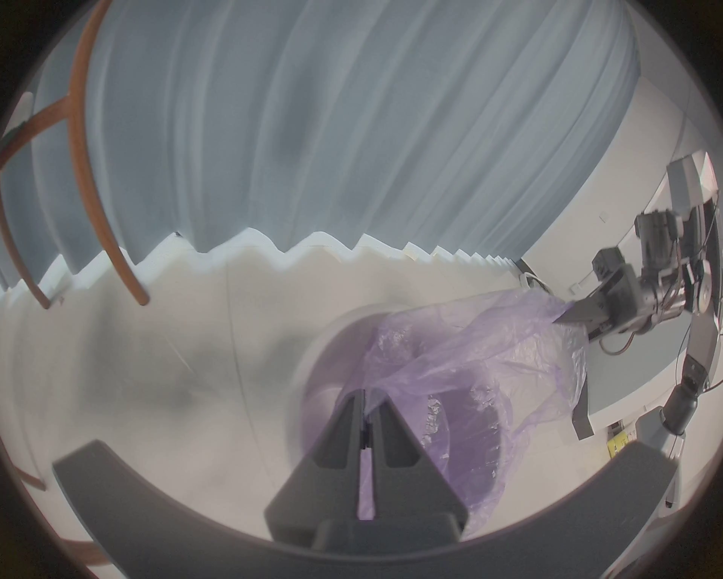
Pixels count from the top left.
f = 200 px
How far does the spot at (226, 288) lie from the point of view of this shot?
around 37.7 centimeters
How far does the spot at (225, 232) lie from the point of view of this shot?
around 39.2 centimeters
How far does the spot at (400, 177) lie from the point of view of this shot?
around 51.9 centimeters
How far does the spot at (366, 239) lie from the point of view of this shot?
around 70.9 centimeters
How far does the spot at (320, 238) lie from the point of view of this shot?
around 60.8 centimeters
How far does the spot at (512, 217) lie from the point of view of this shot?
around 84.3 centimeters
